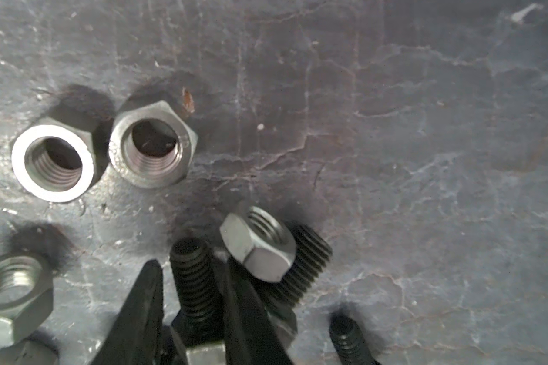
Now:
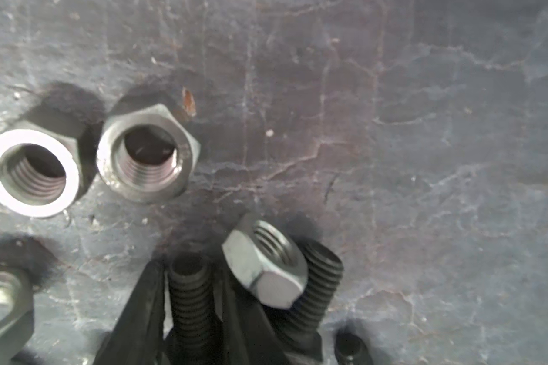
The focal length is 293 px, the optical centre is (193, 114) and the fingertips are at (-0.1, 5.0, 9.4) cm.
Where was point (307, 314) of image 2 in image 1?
[296, 288]
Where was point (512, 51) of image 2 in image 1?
[476, 49]
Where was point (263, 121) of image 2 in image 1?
[255, 116]
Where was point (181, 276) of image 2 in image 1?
[181, 255]
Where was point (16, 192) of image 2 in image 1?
[39, 180]
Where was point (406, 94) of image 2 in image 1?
[382, 89]
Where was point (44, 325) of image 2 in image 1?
[61, 307]
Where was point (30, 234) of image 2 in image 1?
[49, 222]
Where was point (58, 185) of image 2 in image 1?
[75, 175]
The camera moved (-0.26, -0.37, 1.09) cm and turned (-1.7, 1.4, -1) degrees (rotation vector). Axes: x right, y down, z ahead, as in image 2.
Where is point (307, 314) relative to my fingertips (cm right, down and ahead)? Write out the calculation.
In image 1: (296, 288)
Lens distortion: small
With the camera's turn undone = (296, 288) rotated by (1.7, -1.4, 1) degrees = (283, 277)
Parallax in y = 277 - 314 = -37 px
Pixels from centre = 277 - 114 = 163 px
Depth = (focal length * move down - pixels from centre * move ahead) / parallax = (293 * (-0.37) - 163 * 1.09) / (-37) = (-108.41 - 177.67) / (-37) = -286.08 / (-37) = 7.7 cm
Right of the camera ≈ 3.0 cm
Down from the camera ≈ 5.0 cm
From the fingertips = (right, down, depth) - fingertips = (3.0, 5.0, 7.7) - (-0.1, 5.0, 9.4) = (3.1, 0.0, -1.7) cm
Would the fingertips close on that exact spot? maybe
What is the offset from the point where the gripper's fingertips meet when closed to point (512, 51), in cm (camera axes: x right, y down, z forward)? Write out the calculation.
In image 1: (476, 49)
Lens distortion: small
With the camera's turn undone = (476, 49) rotated by (1.7, -1.4, 1) degrees = (465, 46)
Parallax in x = 465 - 512 = -47 px
Pixels from centre = 465 - 193 = 272 px
Depth = (focal length * move right - pixels from centre * move ahead) / parallax = (293 * (-0.26) - 272 * 1.09) / (-47) = (-76.18 - 296.48) / (-47) = -372.66 / (-47) = 7.9 cm
Right of the camera = (x - centre x) * depth / focal length = (512 - 193) * 7.9 / 293 = 8.6 cm
Down from the camera = (y - centre y) * depth / focal length = (51 - 114) * 7.9 / 293 = -1.7 cm
From the fingertips = (right, down, depth) - fingertips = (8.6, -1.7, 7.9) - (-0.1, 5.0, 9.4) = (8.7, -6.7, -1.5) cm
Would the fingertips close on that exact spot? no
